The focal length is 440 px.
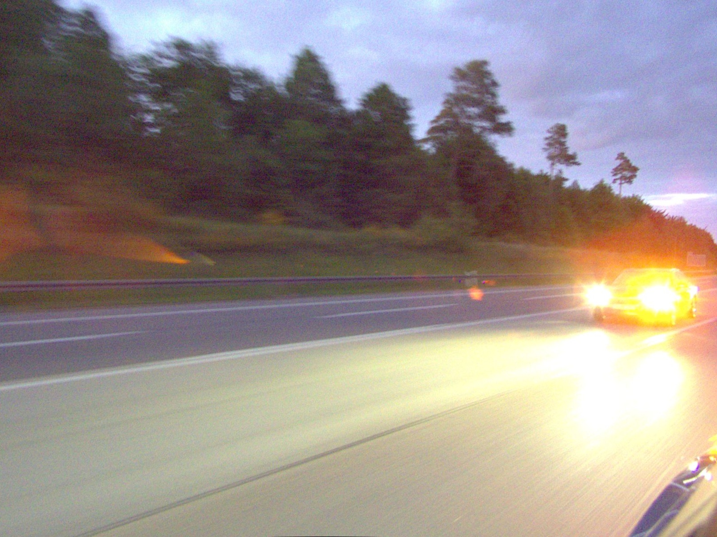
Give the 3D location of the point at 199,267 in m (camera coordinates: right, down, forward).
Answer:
(-7.82, -0.02, 21.33)

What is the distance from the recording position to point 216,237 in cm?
2364

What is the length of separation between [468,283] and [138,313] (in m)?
21.1

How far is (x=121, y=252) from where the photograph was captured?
19823 millimetres

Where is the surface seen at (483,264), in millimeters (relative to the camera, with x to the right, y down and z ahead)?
(10646, -307, 39108)

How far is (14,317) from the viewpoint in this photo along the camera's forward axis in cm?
1165

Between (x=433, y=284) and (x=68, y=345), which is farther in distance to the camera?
(x=433, y=284)

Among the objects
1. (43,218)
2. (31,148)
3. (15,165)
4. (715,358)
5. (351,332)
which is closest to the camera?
(715,358)

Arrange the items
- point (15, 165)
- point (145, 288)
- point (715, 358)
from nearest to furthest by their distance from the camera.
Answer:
point (715, 358)
point (145, 288)
point (15, 165)

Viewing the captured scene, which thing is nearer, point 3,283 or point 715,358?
point 715,358

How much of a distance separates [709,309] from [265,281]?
54.1ft

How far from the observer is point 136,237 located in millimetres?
20680

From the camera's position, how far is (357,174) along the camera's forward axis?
44.7 metres

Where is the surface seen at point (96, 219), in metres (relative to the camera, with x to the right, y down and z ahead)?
(-12.44, -2.21, 20.27)

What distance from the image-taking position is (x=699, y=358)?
25.0 ft

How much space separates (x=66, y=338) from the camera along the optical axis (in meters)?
8.41

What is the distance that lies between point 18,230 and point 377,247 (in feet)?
69.9

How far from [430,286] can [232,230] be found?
1196 cm

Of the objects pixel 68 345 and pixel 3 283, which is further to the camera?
pixel 3 283

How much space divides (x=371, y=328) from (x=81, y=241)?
15230mm

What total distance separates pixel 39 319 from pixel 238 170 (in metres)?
22.6

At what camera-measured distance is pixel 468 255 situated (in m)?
39.6

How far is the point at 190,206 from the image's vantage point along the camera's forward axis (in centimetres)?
3104
